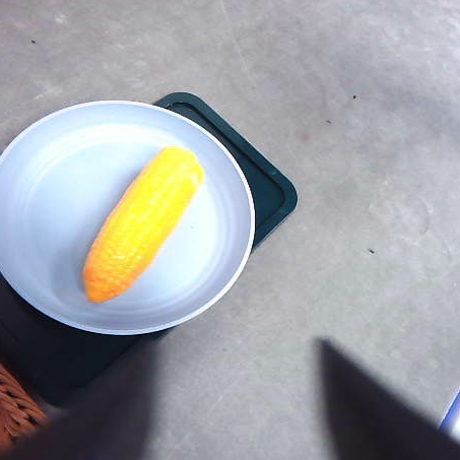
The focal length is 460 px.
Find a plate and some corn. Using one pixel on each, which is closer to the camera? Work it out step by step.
Plate: pixel (59, 179), depth ≈ 37.7 cm
Corn: pixel (137, 226), depth ≈ 33.7 cm
Comparison: 33.7 < 37.7
Answer: corn
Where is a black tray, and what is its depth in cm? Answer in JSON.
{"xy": [56, 358], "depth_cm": 32.5}
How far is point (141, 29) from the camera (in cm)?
48.6
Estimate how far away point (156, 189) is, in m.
0.355
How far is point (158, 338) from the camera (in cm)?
35.1
